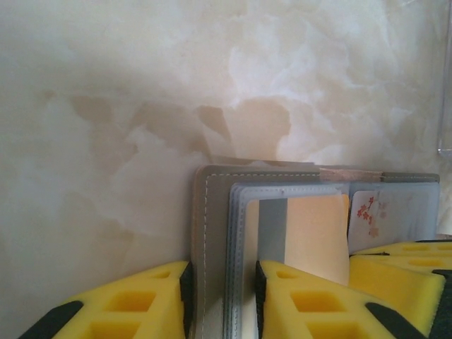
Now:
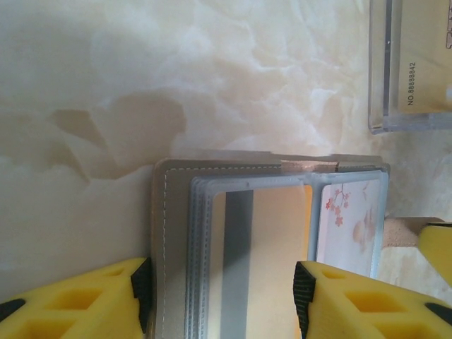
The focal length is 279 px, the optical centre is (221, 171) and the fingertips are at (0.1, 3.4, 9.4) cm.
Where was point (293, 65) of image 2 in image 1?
[377, 84]
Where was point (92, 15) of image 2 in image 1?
[234, 31]
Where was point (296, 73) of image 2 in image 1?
[380, 92]
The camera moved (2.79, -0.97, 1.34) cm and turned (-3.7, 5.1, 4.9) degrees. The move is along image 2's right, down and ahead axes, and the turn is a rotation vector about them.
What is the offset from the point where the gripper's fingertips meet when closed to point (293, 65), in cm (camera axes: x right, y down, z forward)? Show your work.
Same point in image 1: (377, 84)
Lens distortion: small
Corrected for the turn = (377, 84) rotated by (3.7, -5.1, -4.9) degrees = (341, 56)
Disparity in x = 341 − 293 = 48 px
Pixels from centre = 341 − 221 = 120 px
Depth = (focal length × move right − pixels from centre × move ahead) ÷ disparity = (279 × 2.79 − 120 × 1.34) ÷ 48 = (778.41 − 160.8) ÷ 48 = 617.61 ÷ 48 = 12.9 cm
Right of the camera = (x − centre x) × depth ÷ focal length = (293 − 221) × 12.9 ÷ 279 = 3.3 cm
Down from the camera = (y − centre y) × depth ÷ focal length = (65 − 171) × 12.9 ÷ 279 = -4.9 cm
From the fingertips = (right, down, depth) − fingertips = (3.3, -4.9, 12.9) − (0.1, 3.4, 9.4) = (3.2, -8.3, 3.5) cm
Between the fingers? no
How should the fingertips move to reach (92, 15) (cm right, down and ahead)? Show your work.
Same point in image 1: (234, 31)
Lens distortion: small
Corrected for the turn = (234, 31) rotated by (3.7, -5.1, -4.9) degrees = (196, 8)
Disparity in x = 196 − 92 = 104 px
Pixels from centre = 196 − 221 = -25 px
Depth = (focal length × move right − pixels from centre × move ahead) ÷ disparity = (279 × 2.79 − (-25) × 1.34) ÷ 104 = (778.41 − (-33.5)) ÷ 104 = 811.91 ÷ 104 = 7.8 cm
Right of the camera ≈ -3.7 cm
Down from the camera ≈ -4.5 cm
From the fingertips = (right, down, depth) − fingertips = (-3.7, -4.5, 7.8) − (0.1, 3.4, 9.4) = (-3.8, -7.9, -1.6) cm
Between the fingers? no
